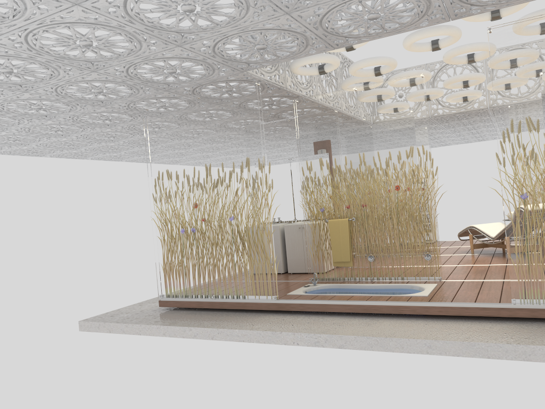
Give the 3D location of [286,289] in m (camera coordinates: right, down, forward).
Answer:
(0.19, 1.13, 6.22)

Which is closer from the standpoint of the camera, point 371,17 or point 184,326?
point 371,17

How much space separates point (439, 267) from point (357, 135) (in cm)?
201

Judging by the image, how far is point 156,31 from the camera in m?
4.31

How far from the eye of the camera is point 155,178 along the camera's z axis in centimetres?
636

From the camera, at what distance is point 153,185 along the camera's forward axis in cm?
639

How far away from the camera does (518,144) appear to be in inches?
171

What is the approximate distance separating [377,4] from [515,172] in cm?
198

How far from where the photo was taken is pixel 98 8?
3764 millimetres

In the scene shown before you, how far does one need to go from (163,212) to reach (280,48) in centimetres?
267

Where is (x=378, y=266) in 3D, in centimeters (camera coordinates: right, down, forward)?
(141, 82, 626)

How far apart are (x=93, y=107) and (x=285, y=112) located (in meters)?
3.29

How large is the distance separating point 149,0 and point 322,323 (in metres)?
3.47

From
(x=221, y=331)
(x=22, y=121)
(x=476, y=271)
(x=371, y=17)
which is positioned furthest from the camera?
(x=22, y=121)

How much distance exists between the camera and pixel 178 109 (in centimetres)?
615

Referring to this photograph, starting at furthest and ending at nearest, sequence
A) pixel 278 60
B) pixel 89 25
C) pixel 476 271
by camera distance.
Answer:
pixel 476 271 > pixel 278 60 > pixel 89 25

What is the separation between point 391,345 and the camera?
14.0ft

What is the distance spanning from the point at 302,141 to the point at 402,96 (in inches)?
58.6

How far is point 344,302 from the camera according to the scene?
5203 mm

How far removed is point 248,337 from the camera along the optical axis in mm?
4977

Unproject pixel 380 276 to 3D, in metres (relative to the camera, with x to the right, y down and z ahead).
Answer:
(1.43, 0.96, 6.25)

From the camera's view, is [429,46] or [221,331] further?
[429,46]

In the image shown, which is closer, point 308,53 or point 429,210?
point 308,53
